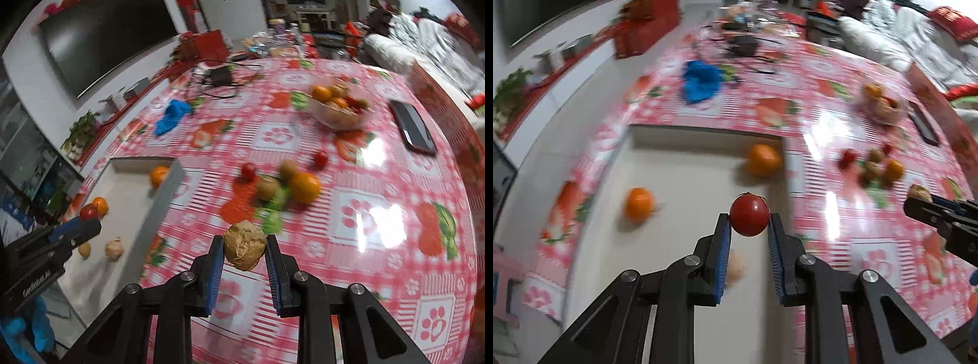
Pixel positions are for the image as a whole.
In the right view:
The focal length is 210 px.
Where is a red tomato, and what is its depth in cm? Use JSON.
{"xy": [749, 219], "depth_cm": 10.8}
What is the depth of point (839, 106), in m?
0.367
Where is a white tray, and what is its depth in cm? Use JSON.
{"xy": [671, 242], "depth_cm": 19.0}
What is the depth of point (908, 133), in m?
0.351
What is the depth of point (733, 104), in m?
0.336
